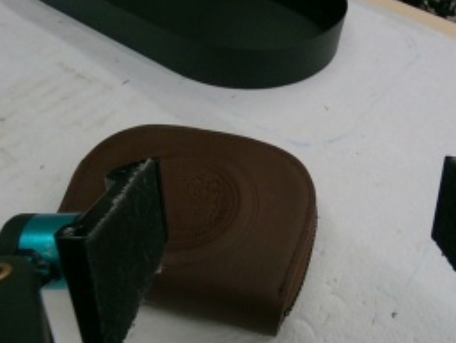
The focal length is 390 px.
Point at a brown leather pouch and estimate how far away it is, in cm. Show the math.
Location: (240, 198)
Endpoints: (165, 309), (210, 131)
Apparent span = √((210 - 165)² + (309 - 131)²) = 184 px
Physical span ≈ 8.5 cm
Distance = focal length · physical span / apparent span = 390 · 8.5 / 184 = 18.0 cm
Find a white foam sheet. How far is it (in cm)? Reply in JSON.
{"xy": [20, 87], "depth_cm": 23.8}
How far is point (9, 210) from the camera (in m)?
0.183
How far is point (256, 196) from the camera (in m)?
0.166
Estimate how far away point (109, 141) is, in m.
0.182
